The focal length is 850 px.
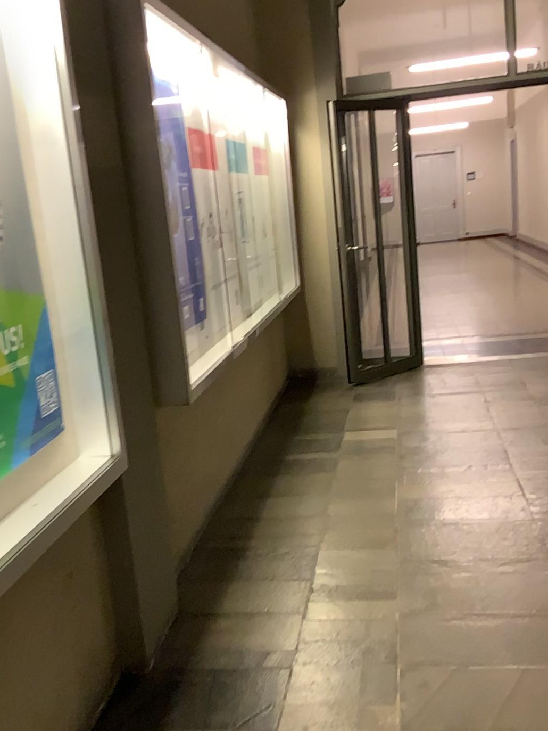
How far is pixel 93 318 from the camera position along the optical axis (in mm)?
2372

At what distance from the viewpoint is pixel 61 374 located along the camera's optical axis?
2.32 m

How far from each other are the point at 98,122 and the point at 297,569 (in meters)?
1.87

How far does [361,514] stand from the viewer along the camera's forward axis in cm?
391

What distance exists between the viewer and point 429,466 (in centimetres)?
445

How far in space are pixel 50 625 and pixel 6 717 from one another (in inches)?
12.0

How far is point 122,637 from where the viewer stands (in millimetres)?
2641

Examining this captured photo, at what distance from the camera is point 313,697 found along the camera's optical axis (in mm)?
2499

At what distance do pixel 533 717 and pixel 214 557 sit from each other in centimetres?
161

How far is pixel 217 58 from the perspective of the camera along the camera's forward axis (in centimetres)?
474

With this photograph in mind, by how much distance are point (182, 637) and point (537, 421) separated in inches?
111

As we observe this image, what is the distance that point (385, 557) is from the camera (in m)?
3.41

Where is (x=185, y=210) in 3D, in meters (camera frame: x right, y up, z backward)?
(-0.40, 0.70, -3.81)

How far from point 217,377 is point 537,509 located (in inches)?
62.5

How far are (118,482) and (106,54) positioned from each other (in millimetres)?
1357

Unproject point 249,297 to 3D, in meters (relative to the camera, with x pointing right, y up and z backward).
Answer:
(-0.14, 0.39, -4.86)

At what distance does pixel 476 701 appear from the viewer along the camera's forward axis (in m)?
2.40

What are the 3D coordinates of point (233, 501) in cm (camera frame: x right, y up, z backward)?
(-20, -68, -421)
